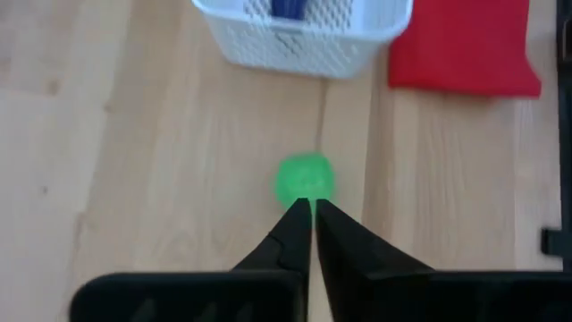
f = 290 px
Query: Tell me the distance from the viewpoint to the bright green ball at pixel (304, 179). Tell me briefly. Don't guess: give 'NOT_FOUND' if it isn't shown.
Result: Roughly 22.4 cm from the viewpoint.
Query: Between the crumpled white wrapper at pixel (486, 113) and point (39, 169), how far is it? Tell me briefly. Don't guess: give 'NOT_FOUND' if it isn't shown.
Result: NOT_FOUND
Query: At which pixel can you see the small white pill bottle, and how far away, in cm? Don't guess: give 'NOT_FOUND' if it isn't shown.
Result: NOT_FOUND
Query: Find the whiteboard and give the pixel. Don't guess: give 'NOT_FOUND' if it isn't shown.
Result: NOT_FOUND
